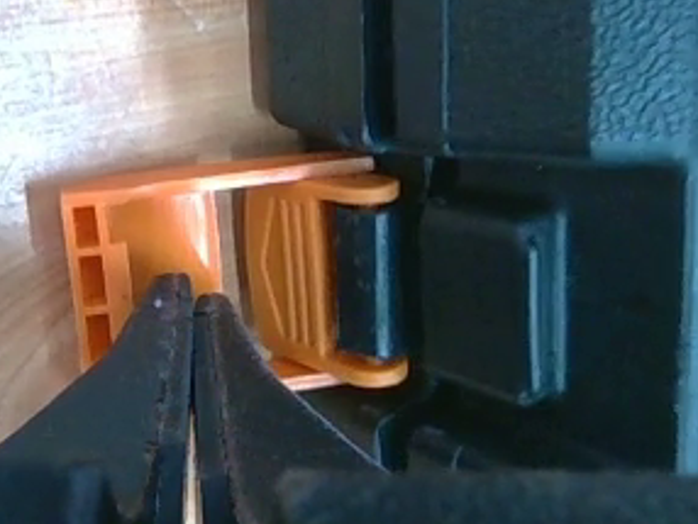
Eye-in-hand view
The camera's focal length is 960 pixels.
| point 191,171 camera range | 14.4 centimetres |
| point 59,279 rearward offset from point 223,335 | 2.3 centimetres |
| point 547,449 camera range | 13.3 centimetres |
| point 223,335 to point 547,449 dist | 4.6 centimetres |
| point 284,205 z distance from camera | 14.4 centimetres |
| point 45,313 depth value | 14.2 centimetres |
